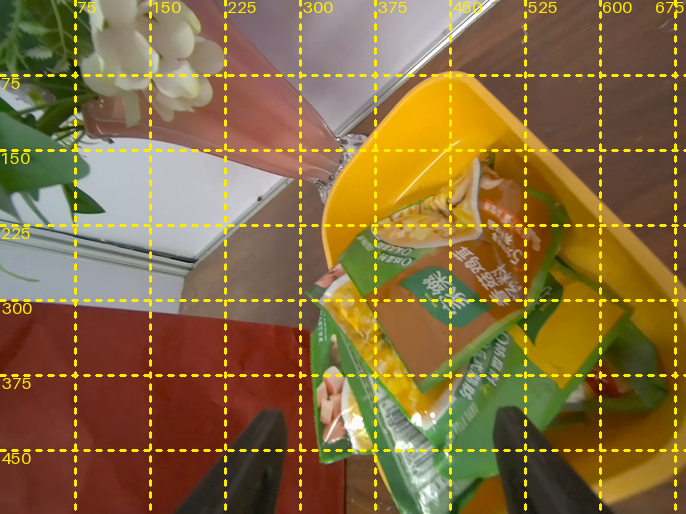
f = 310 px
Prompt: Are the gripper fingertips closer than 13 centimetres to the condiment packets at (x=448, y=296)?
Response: Yes.

